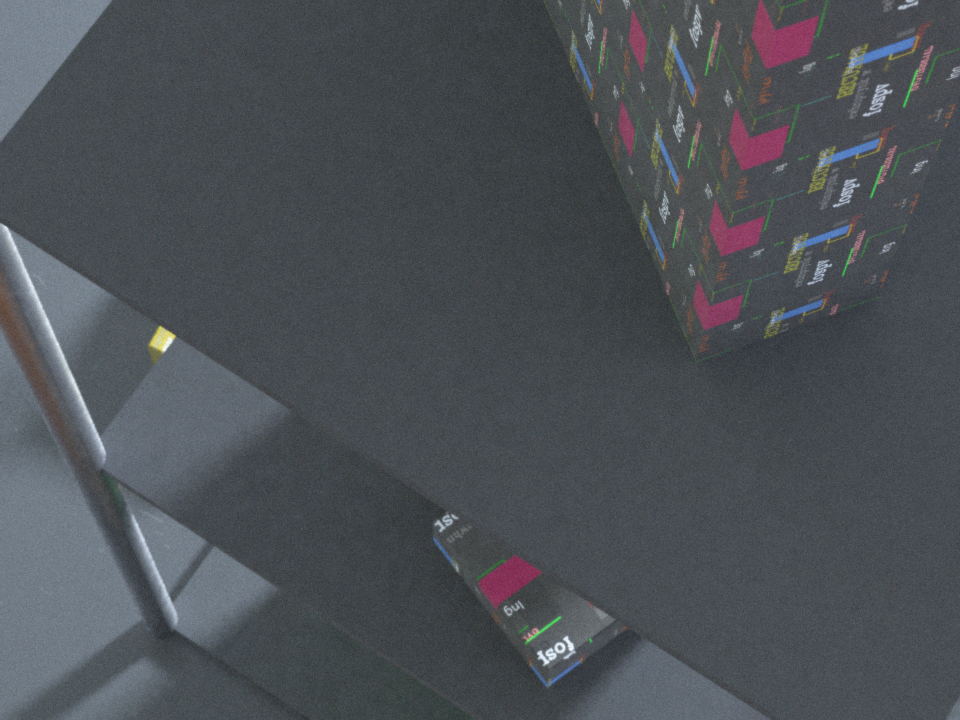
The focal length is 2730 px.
How far would I have to move to get from point column 282, row 623 to point column 877, row 149 in a straight line?
A. 0.7 metres B. 0.4 metres C. 0.2 metres D. 0.3 metres
Answer: A
how far away is point column 709, row 9 from the camera in this shot
A. 1.3 metres B. 0.6 metres
Answer: B
For my depth test, please say which of point column 192, row 602 and point column 877, row 149 is the farther object.
A. point column 192, row 602 B. point column 877, row 149
Answer: A
How much farther off is point column 282, row 623 than point column 749, row 713?
A. 0.3 metres B. 1.4 metres C. 0.8 metres D. 0.5 metres
Answer: A
